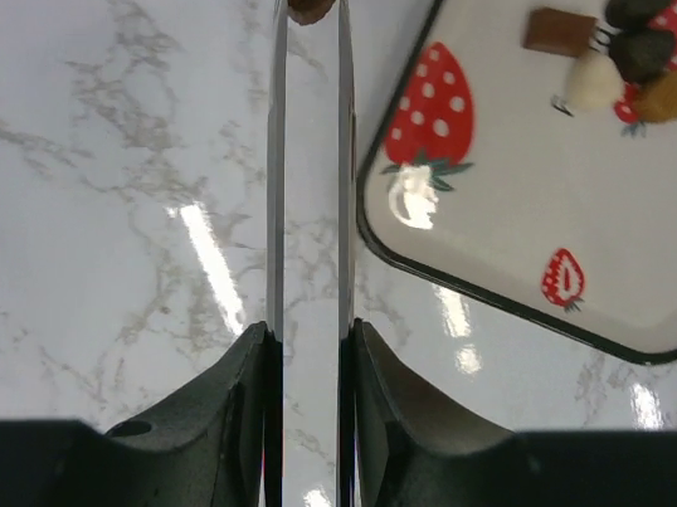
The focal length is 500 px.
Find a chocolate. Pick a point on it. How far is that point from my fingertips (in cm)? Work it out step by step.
Where the fingertips would meet: at (310, 331), depth ≈ 14.9 cm
Chocolate: at (555, 32), depth ≈ 27.4 cm
Forward = object depth − fingertip depth = 27.4 − 14.9 = 12.5 cm
Right of the fingertips ≈ 13.6 cm
Down from the fingertips ≈ -15.2 cm
Straight-line distance = √(forward² + right² + down²) = √(12.5² + 13.6² + (-15.2)²) = 23.9 cm
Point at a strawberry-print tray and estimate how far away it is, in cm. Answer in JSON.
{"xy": [569, 220], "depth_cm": 31.7}
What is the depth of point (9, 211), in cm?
29.9
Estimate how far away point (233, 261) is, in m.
0.32
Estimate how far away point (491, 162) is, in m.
0.30
